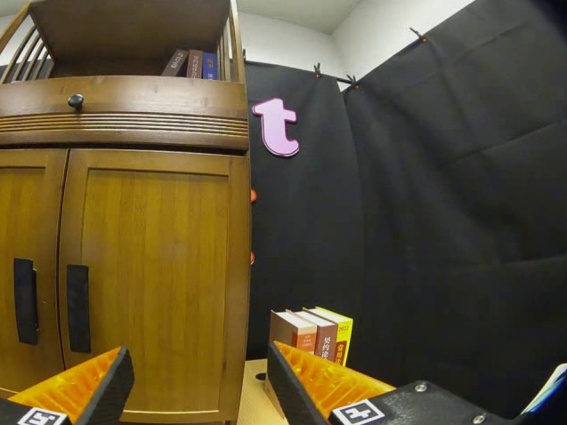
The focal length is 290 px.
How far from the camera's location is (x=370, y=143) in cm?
124.3

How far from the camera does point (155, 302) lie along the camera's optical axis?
36.3 cm

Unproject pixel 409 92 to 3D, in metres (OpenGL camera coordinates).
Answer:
(0.597, 0.571, -1.073)

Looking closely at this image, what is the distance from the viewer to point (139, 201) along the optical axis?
37.3cm

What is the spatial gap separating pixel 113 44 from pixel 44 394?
1014 millimetres

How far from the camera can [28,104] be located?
1.010 ft

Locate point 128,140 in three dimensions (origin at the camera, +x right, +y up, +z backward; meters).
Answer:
(-0.231, 0.130, -0.376)

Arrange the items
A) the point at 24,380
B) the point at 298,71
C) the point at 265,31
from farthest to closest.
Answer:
the point at 265,31, the point at 298,71, the point at 24,380

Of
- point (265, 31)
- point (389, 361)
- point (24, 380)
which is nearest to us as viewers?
point (24, 380)

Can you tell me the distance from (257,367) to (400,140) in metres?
1.115

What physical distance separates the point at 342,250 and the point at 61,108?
3.505 feet

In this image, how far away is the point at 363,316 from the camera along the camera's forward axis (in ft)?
3.691

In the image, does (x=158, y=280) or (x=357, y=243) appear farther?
(x=357, y=243)

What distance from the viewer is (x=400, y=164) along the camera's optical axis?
111.0 centimetres

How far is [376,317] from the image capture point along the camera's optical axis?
1.078 meters

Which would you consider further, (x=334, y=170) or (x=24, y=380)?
(x=334, y=170)

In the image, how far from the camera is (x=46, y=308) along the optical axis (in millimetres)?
285

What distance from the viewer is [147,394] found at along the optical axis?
1.094 feet

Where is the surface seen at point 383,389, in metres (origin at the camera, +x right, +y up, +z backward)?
(0.050, -0.081, -0.093)

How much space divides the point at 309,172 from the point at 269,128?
259 mm

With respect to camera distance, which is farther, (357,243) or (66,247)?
(357,243)

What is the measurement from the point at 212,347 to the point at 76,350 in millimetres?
206

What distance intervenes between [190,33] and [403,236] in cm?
109.3
